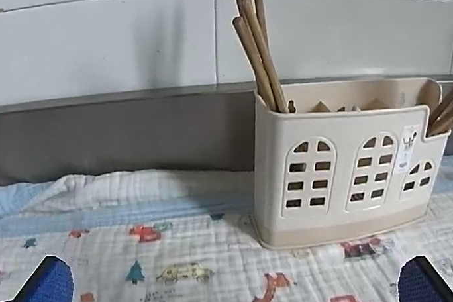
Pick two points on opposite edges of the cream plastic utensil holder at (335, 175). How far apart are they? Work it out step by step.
Physical span ≈ 15.7 cm
Edges: (347, 80), (353, 239)
Span in pixels = √((353 − 347)² + (239 − 80)²) = 159 px
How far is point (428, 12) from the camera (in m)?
0.47
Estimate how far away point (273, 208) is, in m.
0.36
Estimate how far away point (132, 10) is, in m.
0.40
